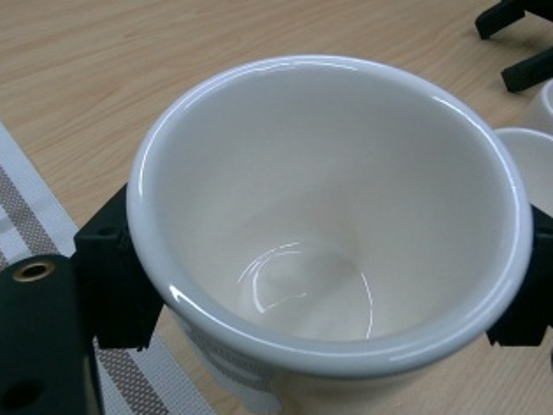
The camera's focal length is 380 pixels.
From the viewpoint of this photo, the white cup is 4.7 inches away.
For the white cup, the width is 3.0 inches.
